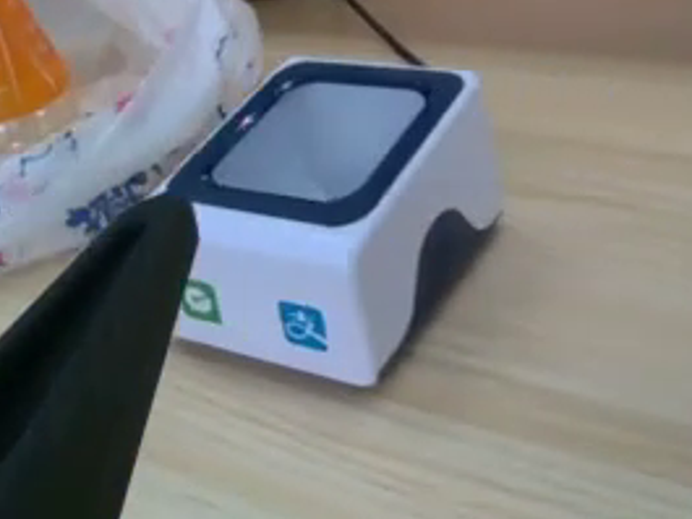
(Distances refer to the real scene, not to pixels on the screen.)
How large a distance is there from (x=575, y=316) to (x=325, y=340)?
9.4 centimetres

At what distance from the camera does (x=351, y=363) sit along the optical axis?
0.971ft

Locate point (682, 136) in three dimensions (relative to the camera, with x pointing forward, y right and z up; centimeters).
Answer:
(39.5, 16.1, 5.9)

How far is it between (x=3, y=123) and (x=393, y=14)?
0.834 ft

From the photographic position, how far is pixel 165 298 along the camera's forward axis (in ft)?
0.37

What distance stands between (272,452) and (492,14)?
0.37 meters

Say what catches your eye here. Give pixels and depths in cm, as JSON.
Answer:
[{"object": "scanner", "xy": [332, 207], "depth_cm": 29.1}]

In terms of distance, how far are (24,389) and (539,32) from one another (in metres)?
0.48

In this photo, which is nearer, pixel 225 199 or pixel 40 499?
pixel 40 499

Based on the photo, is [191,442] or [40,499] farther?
[191,442]

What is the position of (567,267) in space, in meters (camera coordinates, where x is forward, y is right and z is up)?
(0.337, 0.089, -0.004)

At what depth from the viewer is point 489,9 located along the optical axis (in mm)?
568

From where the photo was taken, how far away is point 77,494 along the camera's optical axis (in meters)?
0.09

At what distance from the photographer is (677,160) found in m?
0.38

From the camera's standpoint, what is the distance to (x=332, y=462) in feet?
0.94

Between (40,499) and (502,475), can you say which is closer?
(40,499)

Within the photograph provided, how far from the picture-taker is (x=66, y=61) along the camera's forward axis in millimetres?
558

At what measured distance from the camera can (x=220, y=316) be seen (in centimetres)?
32.1
